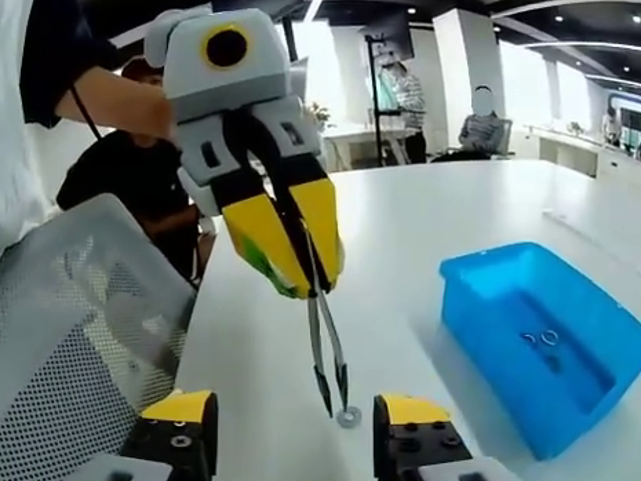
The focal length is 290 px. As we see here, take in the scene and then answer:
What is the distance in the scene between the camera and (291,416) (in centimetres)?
16.1

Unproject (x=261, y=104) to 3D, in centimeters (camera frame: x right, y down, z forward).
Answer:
(-3.5, -8.6, 16.6)

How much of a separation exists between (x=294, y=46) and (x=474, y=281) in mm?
1001

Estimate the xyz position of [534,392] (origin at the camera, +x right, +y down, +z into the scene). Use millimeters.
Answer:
(122, 80, 114)

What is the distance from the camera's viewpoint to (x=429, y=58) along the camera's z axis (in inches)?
146.17

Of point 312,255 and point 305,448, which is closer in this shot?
point 312,255

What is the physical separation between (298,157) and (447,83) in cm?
479.3

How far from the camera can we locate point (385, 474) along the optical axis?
2.37 inches

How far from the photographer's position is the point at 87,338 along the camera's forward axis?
170 millimetres

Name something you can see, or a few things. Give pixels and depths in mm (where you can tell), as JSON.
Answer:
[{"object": "tweezers", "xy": [332, 332]}, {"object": "washer", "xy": [350, 416], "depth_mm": 157}]

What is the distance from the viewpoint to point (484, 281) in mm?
226

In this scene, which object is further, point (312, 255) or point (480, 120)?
point (480, 120)

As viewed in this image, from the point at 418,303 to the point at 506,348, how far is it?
0.375 feet

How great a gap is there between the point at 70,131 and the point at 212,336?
4566mm

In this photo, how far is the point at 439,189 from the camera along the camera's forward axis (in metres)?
0.57

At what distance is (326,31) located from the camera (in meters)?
3.54

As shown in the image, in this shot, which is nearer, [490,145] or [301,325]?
[301,325]

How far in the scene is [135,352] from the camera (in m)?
0.20
